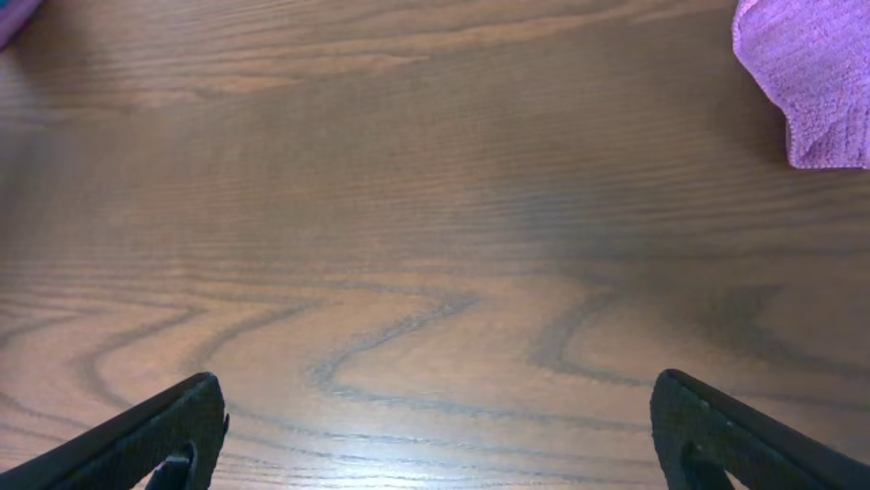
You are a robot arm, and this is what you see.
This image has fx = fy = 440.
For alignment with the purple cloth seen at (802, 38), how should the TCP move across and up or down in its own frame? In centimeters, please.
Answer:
Right 20.6 centimetres, then up 7.4 centimetres.
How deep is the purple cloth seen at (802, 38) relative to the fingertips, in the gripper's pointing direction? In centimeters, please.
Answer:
19.9 centimetres.
